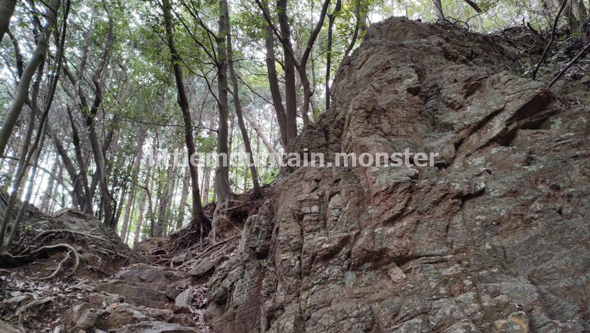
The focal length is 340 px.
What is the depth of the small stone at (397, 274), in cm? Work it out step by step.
Opposite edges: (392, 267), (401, 281)
True span: about 17.8 cm
Span in the image = sqrt((401 - 392)^2 + (281 - 267)^2) = 17 px
Distance from the camera = focal length * true span / span in the image = 340 * 17.8 / 17 = 356.0 cm
